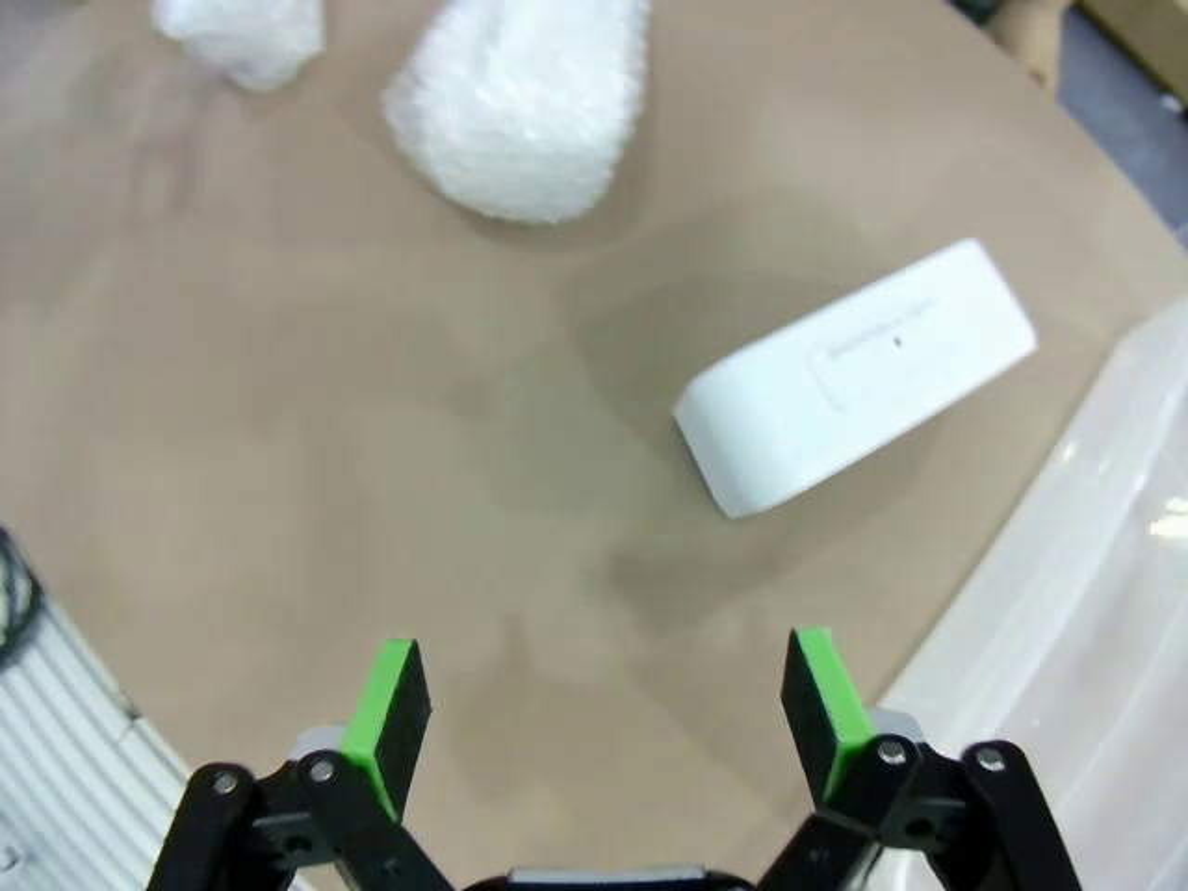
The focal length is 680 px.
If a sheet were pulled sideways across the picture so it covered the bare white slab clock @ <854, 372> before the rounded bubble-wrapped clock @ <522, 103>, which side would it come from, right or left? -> Right.
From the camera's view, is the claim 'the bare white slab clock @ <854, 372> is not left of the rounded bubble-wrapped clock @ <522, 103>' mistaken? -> No.
